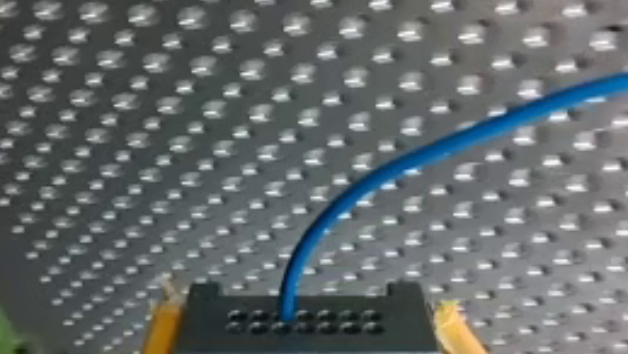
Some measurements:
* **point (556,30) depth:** 23.6 cm
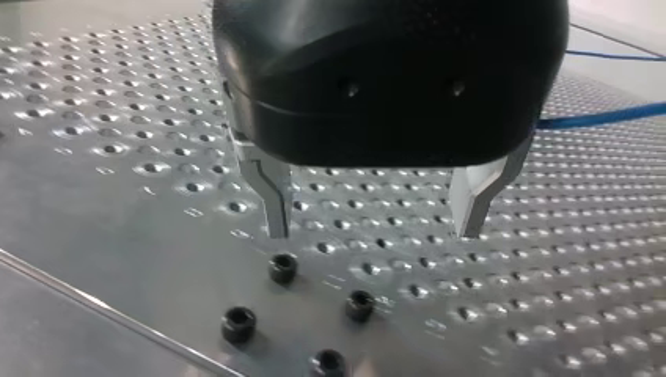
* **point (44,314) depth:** 12.8 cm
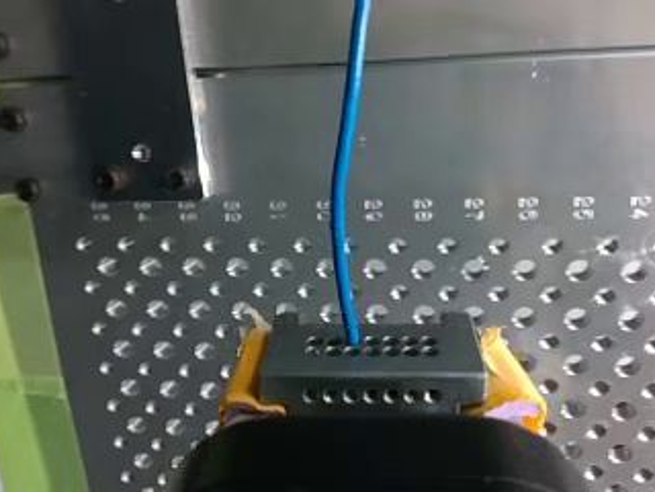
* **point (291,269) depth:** 26.2 cm
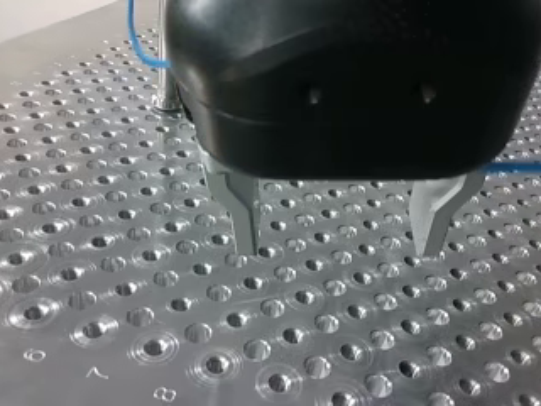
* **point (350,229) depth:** 23.2 cm
